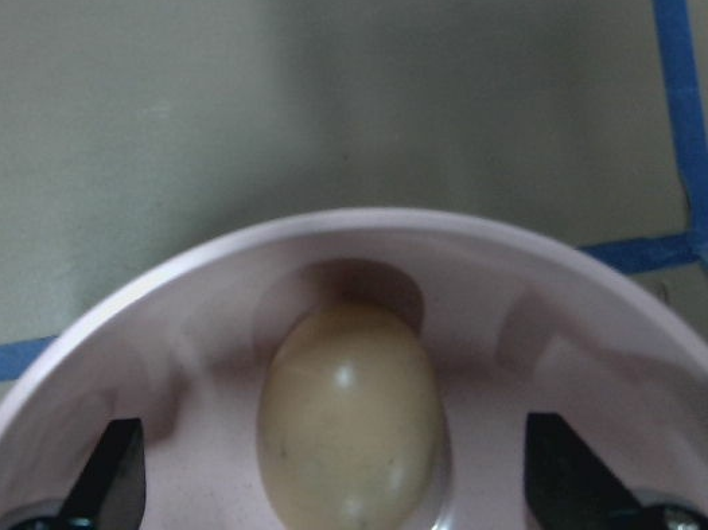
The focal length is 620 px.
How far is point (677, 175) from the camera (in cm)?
17.4
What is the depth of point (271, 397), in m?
0.146
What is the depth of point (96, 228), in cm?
16.9
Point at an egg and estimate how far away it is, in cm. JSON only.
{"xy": [350, 428], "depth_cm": 13.6}
